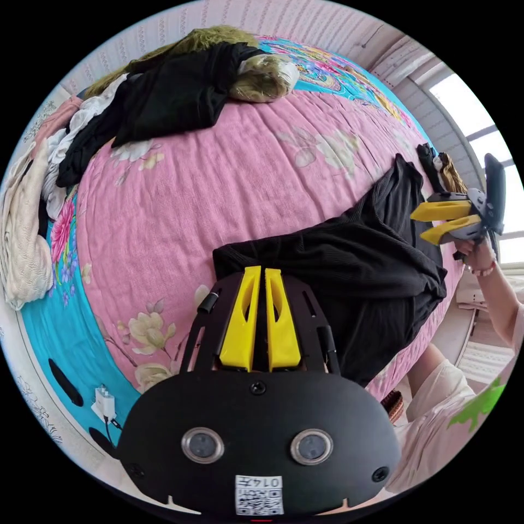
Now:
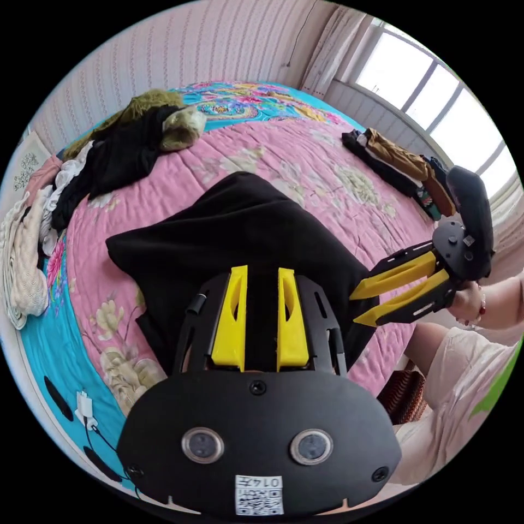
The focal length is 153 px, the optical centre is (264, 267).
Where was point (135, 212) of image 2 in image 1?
[191, 181]
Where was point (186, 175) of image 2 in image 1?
[271, 144]
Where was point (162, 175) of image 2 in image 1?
[235, 133]
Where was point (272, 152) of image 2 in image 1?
[366, 147]
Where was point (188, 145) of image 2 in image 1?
[269, 100]
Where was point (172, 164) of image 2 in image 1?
[247, 120]
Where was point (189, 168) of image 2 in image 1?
[274, 134]
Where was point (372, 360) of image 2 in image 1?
[385, 383]
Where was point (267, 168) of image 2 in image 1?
[363, 169]
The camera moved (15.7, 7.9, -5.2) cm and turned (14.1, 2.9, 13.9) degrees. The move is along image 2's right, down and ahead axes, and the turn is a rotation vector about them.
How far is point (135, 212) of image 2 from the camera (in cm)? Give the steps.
Same point in image 1: (191, 181)
Lens distortion: too large to triangulate
Depth by eye ≈ 26.8 cm
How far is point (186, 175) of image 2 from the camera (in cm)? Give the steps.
Same point in image 1: (271, 144)
Lens distortion: too large to triangulate
Depth by eye ≈ 32.7 cm
